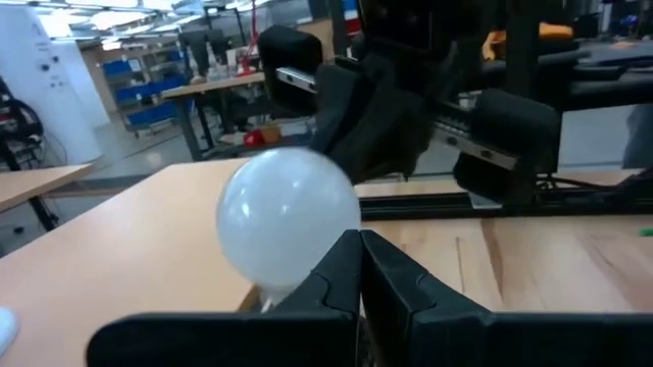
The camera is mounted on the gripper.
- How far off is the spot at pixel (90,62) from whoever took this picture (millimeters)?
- 4843 mm
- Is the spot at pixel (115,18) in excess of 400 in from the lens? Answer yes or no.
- No
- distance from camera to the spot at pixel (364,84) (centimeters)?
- 19.4 cm
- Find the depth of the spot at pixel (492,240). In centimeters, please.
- 54.3 cm
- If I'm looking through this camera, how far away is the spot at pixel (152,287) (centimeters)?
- 58.0 cm
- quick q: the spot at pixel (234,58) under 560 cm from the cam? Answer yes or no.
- Yes
